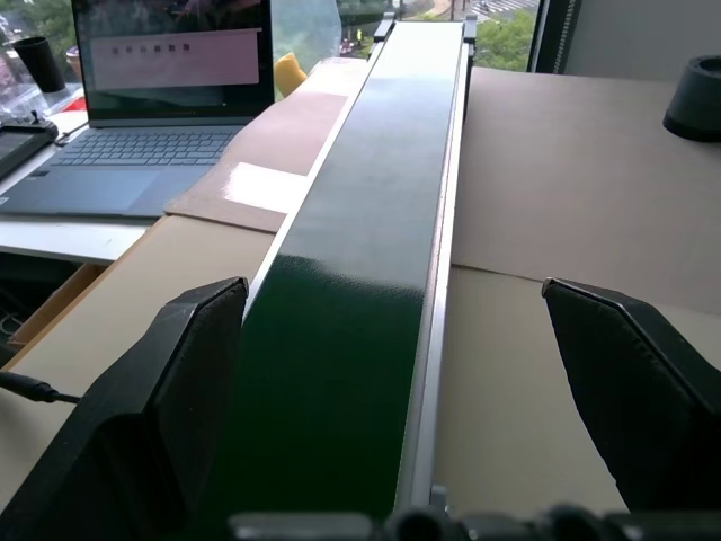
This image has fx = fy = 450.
**Question:** Is the separation between the point at (293, 222) and the camera under 31 centimeters?
**Answer:** Yes

**Question:** What's the depth to the point at (480, 289), in cm?
**Answer:** About 24.4 centimeters

**Question:** Please report the distance between the lens and the point at (217, 320). (in cm)
**Answer:** About 8.3 centimeters

**Question:** Quick one: depth of the point at (546, 241), in cm?
**Answer:** About 27.4 centimeters

**Question:** What's the as-the-crow-flies distance from the point at (546, 241) to the point at (293, 222), in cm?
**Answer:** About 15.8 centimeters

**Question:** Tell me the distance from the viewpoint to the point at (524, 271). (in cm)
**Answer:** About 25.2 centimeters

